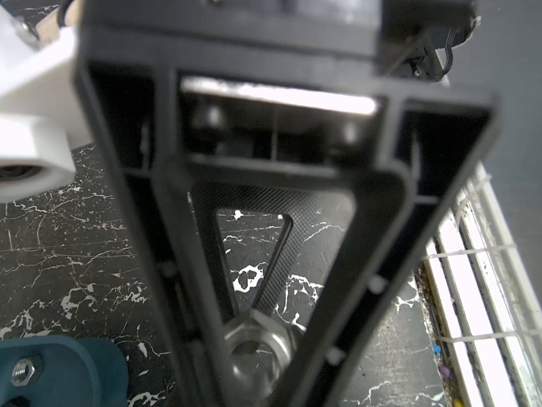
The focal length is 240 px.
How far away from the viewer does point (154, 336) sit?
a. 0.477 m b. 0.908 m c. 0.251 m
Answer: c. 0.251 m
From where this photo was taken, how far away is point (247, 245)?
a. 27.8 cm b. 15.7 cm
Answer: a. 27.8 cm
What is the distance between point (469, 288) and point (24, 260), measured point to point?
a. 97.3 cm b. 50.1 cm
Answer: b. 50.1 cm
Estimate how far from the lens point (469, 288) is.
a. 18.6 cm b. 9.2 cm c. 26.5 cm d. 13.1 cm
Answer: c. 26.5 cm
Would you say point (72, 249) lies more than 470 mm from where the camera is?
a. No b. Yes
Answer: a. No
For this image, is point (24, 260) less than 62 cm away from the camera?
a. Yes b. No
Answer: a. Yes
